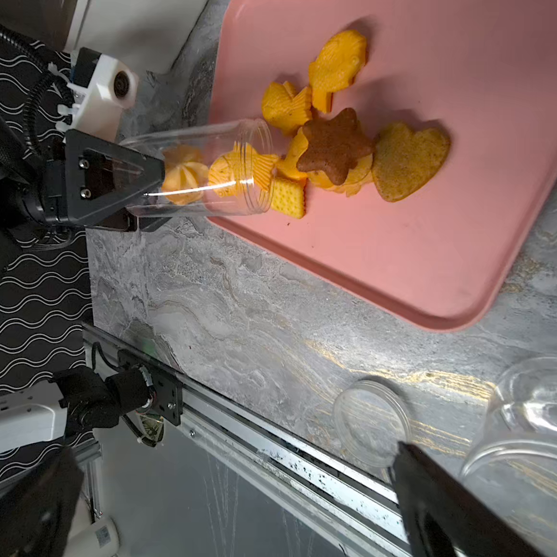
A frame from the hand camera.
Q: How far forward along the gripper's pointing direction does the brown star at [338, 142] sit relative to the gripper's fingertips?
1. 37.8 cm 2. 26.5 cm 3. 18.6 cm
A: 3.
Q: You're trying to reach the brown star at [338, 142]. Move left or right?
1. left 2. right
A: 2.
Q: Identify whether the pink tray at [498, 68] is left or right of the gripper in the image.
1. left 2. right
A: 2.
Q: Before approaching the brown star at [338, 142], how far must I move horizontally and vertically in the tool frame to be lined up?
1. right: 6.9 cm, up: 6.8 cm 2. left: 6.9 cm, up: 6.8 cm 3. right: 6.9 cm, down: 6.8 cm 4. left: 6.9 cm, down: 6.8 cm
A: 1.
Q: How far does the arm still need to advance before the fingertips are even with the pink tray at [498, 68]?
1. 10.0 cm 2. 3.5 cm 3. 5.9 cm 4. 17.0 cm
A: 4.
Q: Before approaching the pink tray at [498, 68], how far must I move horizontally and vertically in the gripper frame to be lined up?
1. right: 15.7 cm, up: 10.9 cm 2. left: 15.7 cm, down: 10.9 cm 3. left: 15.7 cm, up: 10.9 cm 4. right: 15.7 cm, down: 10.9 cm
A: 1.
